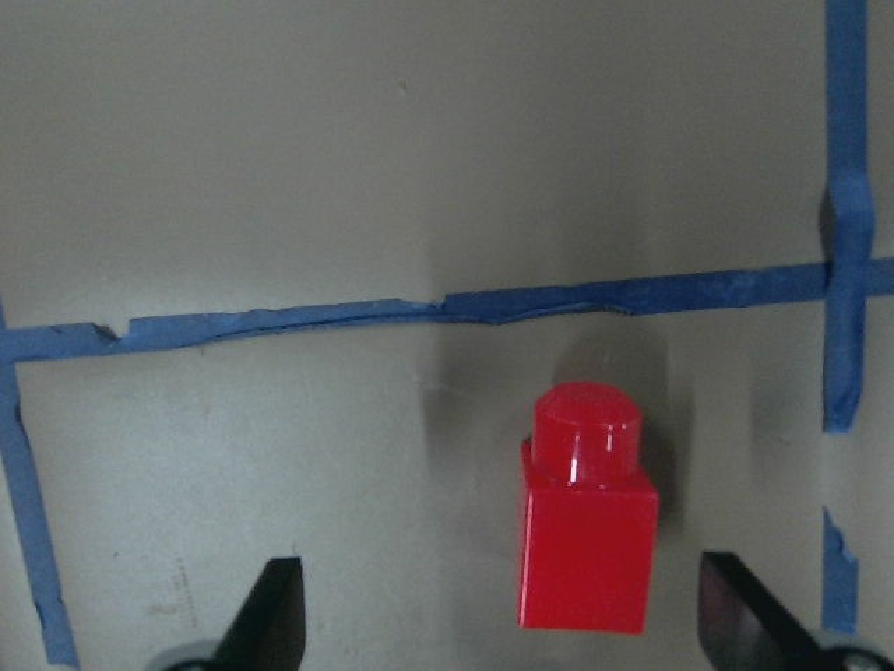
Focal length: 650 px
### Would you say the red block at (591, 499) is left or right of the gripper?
right

